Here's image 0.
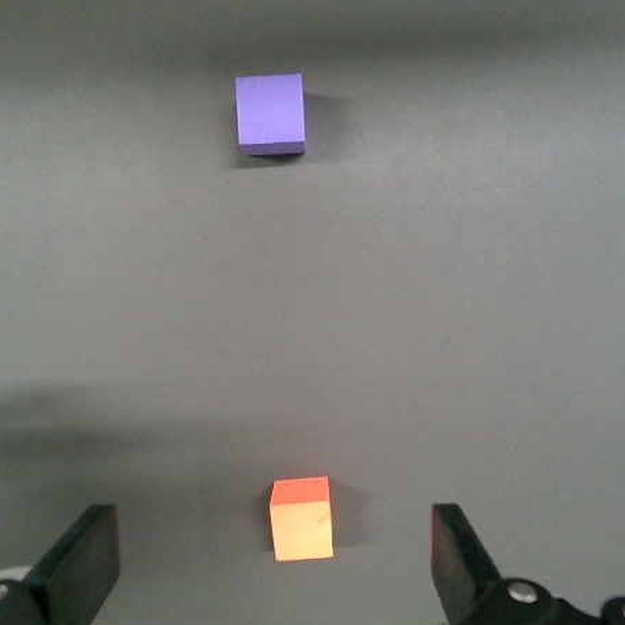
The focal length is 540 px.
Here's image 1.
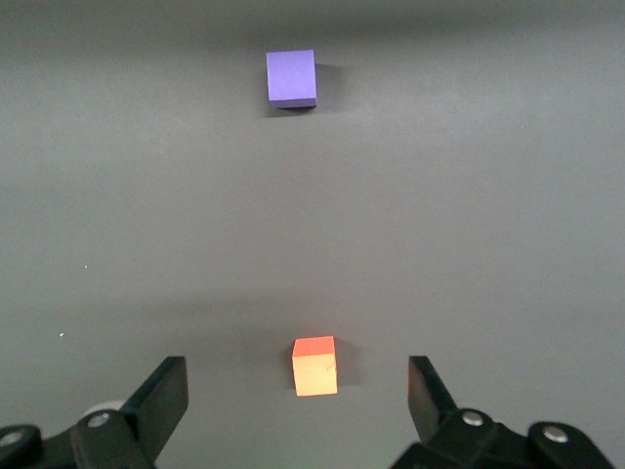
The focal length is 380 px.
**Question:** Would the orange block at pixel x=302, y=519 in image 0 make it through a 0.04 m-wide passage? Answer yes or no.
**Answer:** No.

